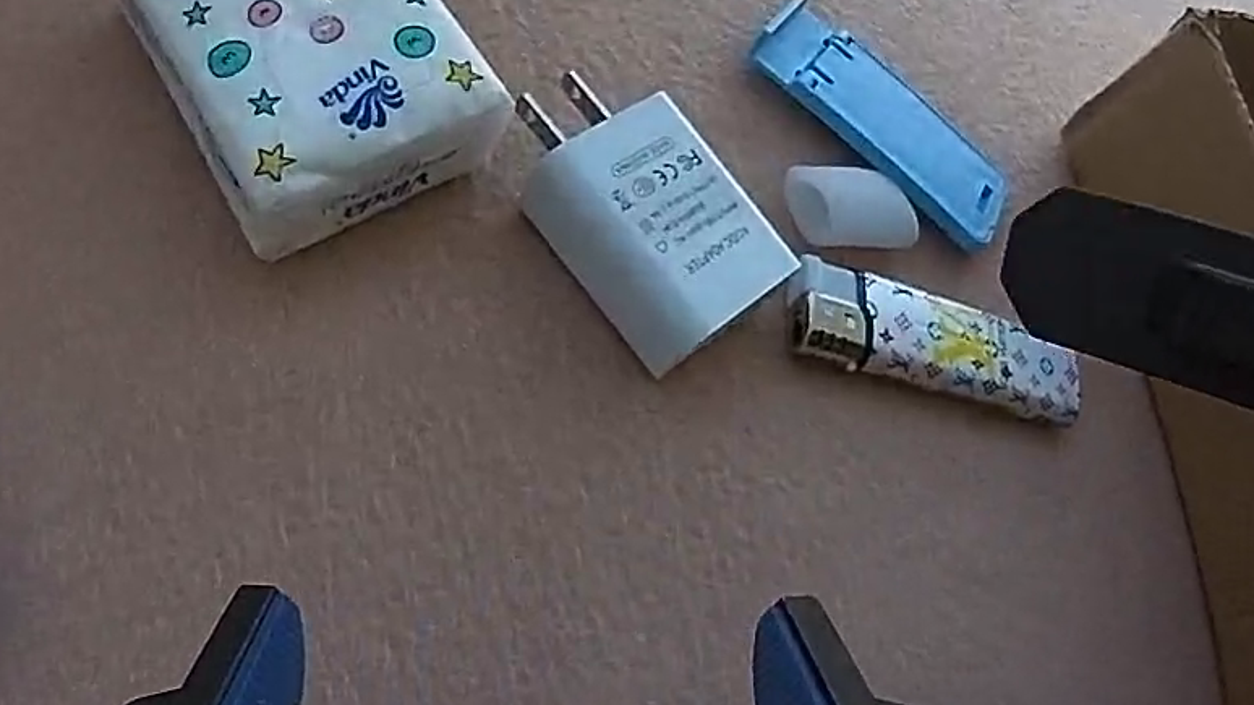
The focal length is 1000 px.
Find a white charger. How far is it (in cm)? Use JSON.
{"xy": [663, 255], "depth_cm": 18.4}
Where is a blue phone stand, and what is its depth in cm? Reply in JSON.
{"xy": [882, 125], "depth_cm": 23.3}
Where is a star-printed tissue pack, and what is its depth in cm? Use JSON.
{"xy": [307, 76], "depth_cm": 17.1}
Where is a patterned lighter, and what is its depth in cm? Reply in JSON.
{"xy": [938, 352], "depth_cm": 21.0}
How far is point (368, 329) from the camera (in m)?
0.19
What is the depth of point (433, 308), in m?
0.19
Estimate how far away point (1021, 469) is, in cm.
21.8
